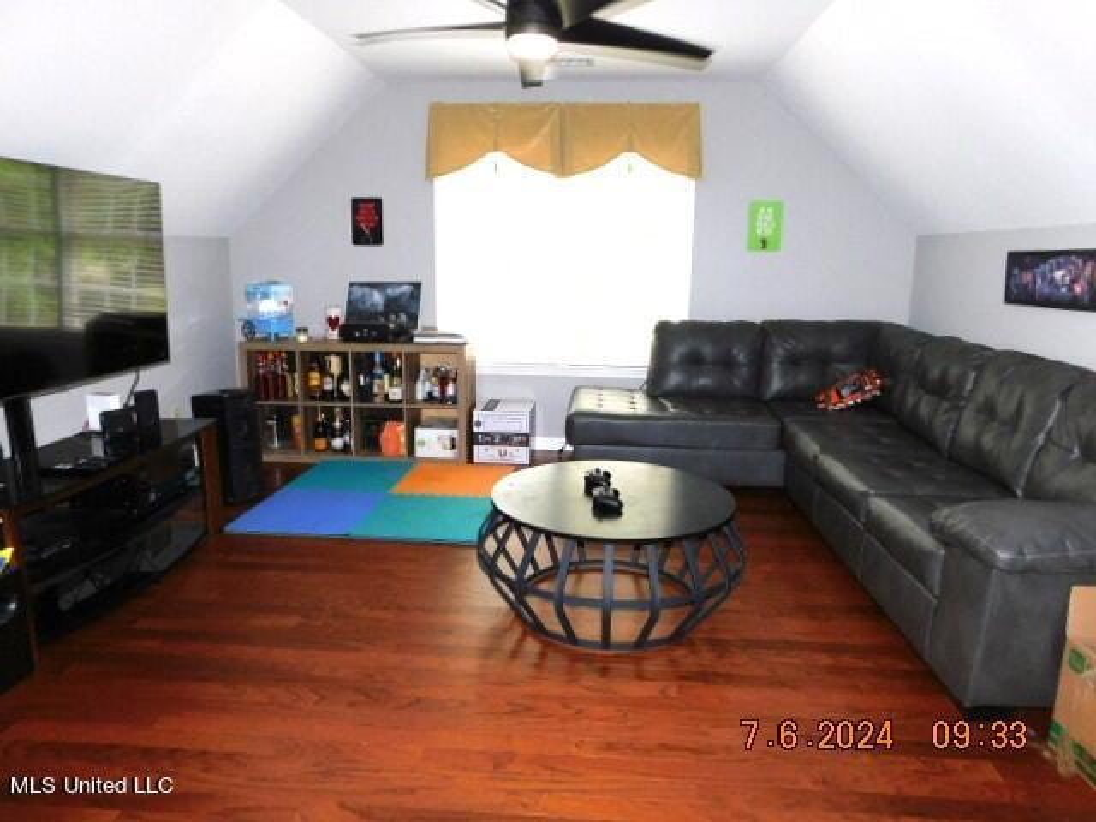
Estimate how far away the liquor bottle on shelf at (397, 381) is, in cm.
479.7
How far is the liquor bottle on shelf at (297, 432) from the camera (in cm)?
483.6
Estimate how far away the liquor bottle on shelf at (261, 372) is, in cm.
479.3
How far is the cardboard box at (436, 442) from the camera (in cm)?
473.8
